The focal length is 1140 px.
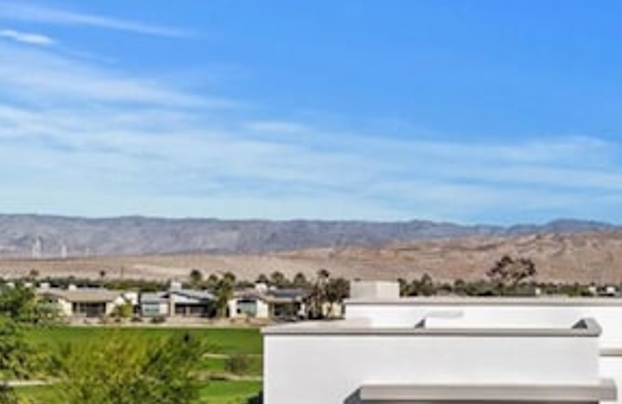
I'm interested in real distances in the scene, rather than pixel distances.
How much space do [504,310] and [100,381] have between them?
1286 cm

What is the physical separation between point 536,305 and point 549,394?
6.93 metres

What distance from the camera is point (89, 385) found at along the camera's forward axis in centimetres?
3132

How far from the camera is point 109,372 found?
31.4m

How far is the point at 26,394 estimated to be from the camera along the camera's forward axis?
48.2 meters

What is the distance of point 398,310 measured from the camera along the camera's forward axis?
23930 mm

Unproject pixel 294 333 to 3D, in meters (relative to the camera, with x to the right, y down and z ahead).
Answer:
(-0.25, 2.03, 17.48)

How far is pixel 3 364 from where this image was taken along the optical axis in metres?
25.5

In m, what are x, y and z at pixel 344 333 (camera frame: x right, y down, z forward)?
(0.51, 2.02, 17.34)

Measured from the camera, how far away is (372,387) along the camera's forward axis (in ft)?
55.7

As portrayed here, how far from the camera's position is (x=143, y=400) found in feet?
104

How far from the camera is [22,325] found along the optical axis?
88.7 ft

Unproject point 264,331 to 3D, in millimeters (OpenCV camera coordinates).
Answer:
(-705, 1974, 17259)

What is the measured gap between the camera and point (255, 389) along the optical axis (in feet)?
167

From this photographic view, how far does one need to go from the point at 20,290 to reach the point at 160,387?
20.0 ft
